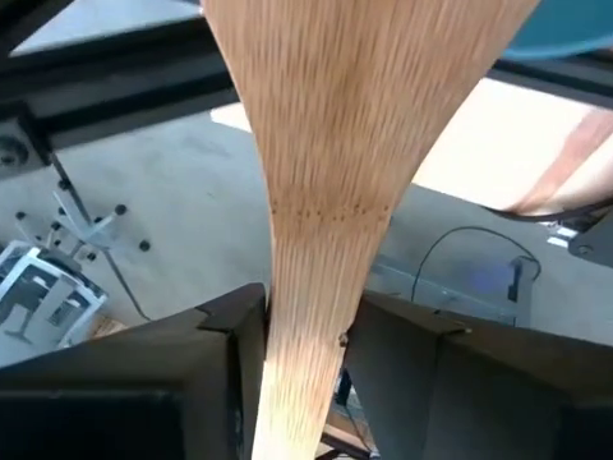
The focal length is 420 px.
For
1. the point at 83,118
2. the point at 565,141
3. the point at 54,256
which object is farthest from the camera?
the point at 54,256

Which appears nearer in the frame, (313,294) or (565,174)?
(313,294)

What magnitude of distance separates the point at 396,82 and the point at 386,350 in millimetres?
51

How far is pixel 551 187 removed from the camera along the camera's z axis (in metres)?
0.297

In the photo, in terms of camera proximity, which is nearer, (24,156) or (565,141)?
(24,156)

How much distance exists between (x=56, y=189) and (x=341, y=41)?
2.731m

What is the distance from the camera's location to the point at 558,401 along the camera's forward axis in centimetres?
4.3

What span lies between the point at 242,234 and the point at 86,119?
2.073m

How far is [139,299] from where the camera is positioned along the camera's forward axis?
11.766ft

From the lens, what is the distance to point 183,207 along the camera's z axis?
7.047 feet

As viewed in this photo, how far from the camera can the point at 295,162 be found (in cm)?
8.0

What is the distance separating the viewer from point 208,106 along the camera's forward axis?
13.5cm

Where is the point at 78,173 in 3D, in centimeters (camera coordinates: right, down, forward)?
(-127.9, -31.9, 221.9)

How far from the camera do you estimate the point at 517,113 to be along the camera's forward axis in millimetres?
256

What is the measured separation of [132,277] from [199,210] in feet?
4.774

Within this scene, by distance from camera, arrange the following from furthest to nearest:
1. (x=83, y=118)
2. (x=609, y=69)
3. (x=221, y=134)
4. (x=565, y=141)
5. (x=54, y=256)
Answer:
(x=54, y=256) → (x=221, y=134) → (x=565, y=141) → (x=609, y=69) → (x=83, y=118)

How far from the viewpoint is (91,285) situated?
7.820ft

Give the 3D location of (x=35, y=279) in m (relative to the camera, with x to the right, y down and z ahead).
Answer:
(-1.527, 0.277, 2.196)

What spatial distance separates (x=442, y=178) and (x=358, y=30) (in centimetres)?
27.5

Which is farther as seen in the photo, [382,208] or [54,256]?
[54,256]

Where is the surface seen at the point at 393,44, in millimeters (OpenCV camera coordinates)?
(14, -31, 70)

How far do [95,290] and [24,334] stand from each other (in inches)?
17.44

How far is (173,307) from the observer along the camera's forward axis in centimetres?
342.5
